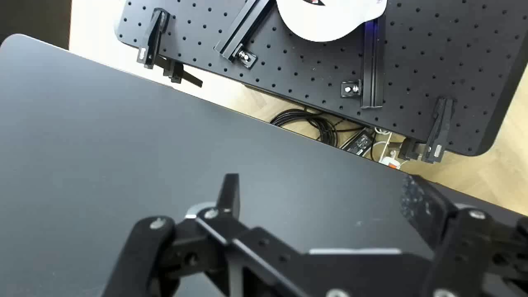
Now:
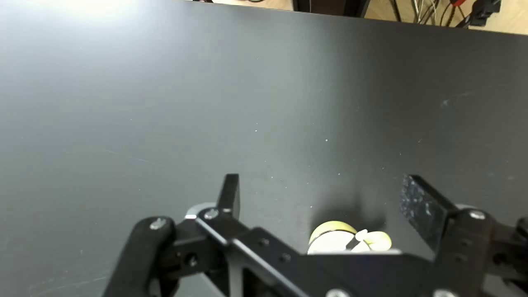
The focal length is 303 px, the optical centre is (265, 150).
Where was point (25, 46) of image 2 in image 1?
[21, 93]
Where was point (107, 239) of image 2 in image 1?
[75, 269]
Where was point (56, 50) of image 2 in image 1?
[47, 103]
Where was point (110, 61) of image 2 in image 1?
[92, 124]
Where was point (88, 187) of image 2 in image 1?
[63, 225]
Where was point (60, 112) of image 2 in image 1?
[45, 157]
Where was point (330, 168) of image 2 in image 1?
hidden
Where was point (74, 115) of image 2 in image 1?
[57, 162]
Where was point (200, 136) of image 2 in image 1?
[160, 204]
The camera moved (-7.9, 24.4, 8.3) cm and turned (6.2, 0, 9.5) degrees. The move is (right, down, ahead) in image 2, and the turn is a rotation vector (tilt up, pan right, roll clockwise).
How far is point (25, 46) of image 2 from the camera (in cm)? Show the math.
Match in image 1: (21, 93)
Lens distortion: small
Corrected for the turn = (21, 93) rotated by (-6.2, 0, -9.5) degrees = (19, 167)
Disparity in y = 167 - 46 = 121 px
Pixels from centre = 167 - 150 = 17 px
Depth = (focal length · move down - pixels from centre · move ahead) / disparity = (303 · 24.4 - 17 · 8.3) / 121 = (7393.2 - 141.1) / 121 = 7252.1 / 121 = 59.9 cm
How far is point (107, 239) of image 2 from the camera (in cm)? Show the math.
Match in image 1: (75, 269)
Lens distortion: small
Corrected for the turn = (75, 269) rotated by (-6.2, 0, -9.5) degrees = (91, 341)
Disparity in y = 341 - 239 = 102 px
Pixels from centre = 341 - 150 = 191 px
Depth = (focal length · move down - pixels from centre · move ahead) / disparity = (303 · 24.4 - 191 · 8.3) / 102 = (7393.2 - 1585.3) / 102 = 5807.9 / 102 = 56.9 cm
